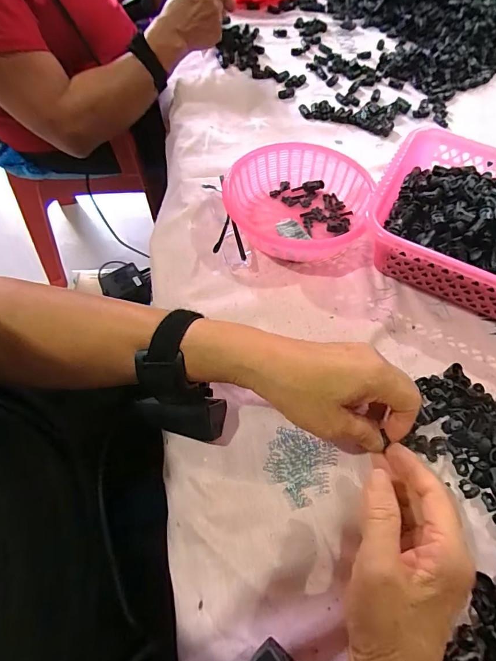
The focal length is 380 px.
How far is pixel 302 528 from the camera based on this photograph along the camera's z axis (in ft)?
0.95

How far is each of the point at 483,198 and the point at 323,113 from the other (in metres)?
0.30

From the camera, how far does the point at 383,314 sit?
1.239 feet

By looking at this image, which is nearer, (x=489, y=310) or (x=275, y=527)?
(x=275, y=527)

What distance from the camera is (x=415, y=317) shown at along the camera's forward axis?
38.2cm

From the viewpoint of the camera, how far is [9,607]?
0.936ft

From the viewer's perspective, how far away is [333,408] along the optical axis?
0.852ft

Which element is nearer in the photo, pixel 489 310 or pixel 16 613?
pixel 16 613

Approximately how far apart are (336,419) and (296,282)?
187 mm

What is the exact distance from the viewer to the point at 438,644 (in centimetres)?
20.3

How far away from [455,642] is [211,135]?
58.8 cm

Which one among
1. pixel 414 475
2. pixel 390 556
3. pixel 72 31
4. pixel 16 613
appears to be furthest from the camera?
pixel 72 31

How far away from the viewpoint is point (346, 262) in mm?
421

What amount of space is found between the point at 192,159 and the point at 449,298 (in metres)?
0.37

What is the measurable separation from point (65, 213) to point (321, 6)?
2.896 ft

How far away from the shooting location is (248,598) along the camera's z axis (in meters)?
0.27

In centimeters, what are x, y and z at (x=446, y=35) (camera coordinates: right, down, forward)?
(37.8, -56.1, 66.7)

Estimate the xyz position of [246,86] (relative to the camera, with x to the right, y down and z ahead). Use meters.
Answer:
(0.001, -0.399, 0.606)

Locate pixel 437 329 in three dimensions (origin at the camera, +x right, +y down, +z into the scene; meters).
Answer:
(0.197, -0.001, 0.376)

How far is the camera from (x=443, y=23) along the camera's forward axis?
68.0 cm

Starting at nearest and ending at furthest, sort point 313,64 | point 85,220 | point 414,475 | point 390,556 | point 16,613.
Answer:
point 390,556 → point 414,475 → point 16,613 → point 313,64 → point 85,220

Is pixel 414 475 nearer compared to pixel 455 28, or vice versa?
pixel 414 475

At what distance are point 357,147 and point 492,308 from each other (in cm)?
31.0
